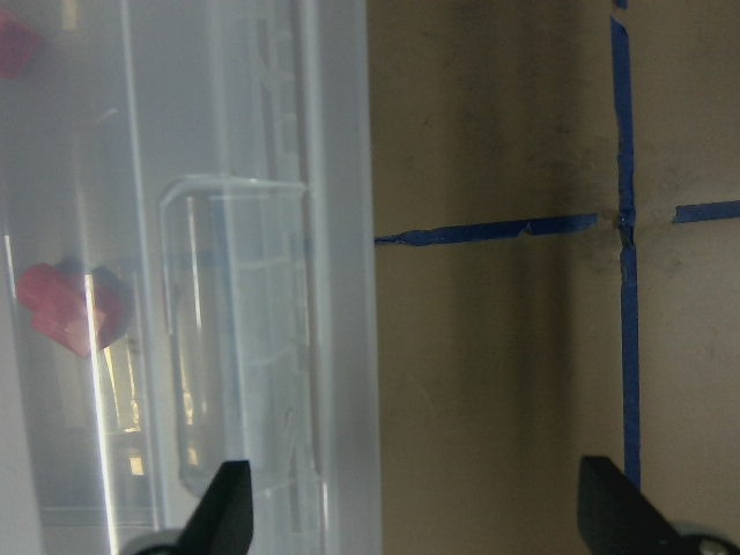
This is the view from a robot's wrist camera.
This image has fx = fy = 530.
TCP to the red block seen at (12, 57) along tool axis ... 15.7 cm.
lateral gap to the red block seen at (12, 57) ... Left: 21.7 cm.
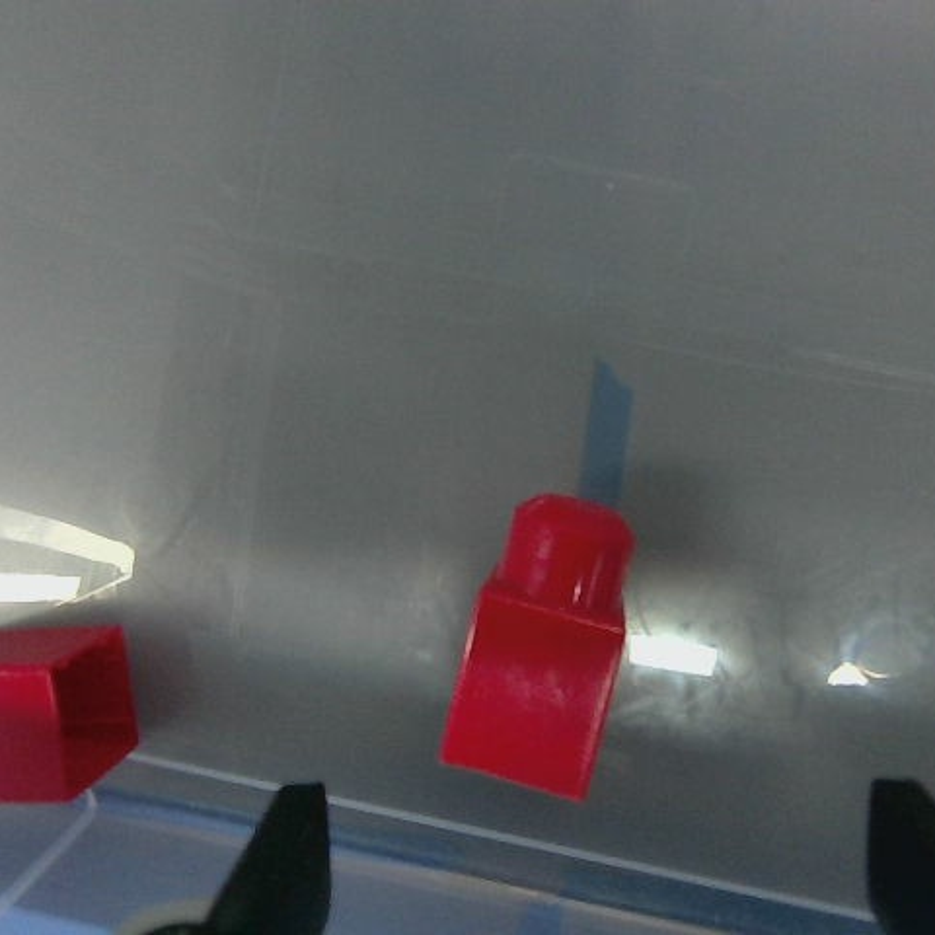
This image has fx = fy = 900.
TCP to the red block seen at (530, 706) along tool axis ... 2.4 cm.
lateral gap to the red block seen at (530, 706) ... Left: 1.3 cm.
